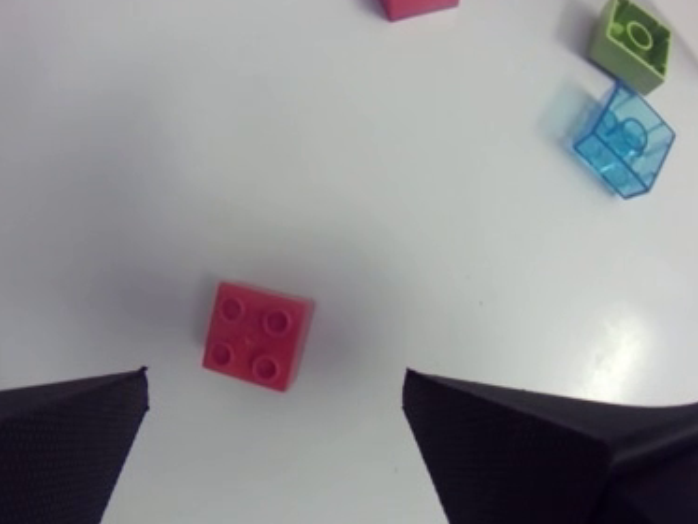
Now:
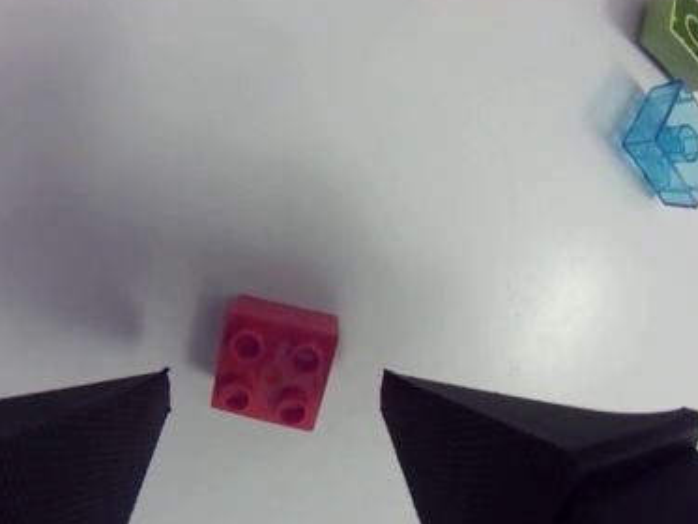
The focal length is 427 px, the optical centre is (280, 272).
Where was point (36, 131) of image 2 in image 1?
[85, 152]
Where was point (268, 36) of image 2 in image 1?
[264, 79]
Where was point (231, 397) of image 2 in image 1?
[216, 359]
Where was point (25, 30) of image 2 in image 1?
[80, 73]
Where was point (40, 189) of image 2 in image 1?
[84, 197]
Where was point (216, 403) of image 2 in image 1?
[205, 362]
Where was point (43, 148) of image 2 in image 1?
[90, 165]
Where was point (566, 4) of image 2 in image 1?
[515, 33]
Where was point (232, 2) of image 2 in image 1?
[238, 54]
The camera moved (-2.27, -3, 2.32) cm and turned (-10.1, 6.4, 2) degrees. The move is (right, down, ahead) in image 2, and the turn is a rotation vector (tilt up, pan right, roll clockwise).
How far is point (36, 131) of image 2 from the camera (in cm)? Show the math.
Match in image 1: (85, 152)
Lens distortion: too large to triangulate
Estimated depth ≈ 13.1 cm
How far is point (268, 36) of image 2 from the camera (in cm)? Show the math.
Match in image 1: (264, 79)
Lens distortion: too large to triangulate
Estimated depth ≈ 11.8 cm
